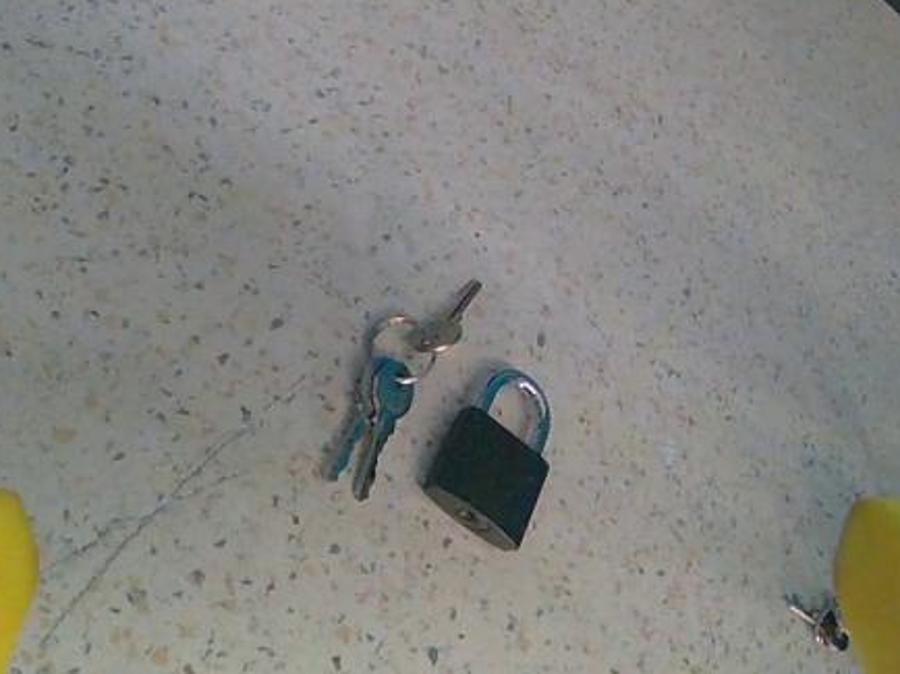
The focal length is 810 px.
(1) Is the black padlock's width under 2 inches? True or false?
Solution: True
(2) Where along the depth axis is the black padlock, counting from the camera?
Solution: The depth of the black padlock is 9.0 inches.
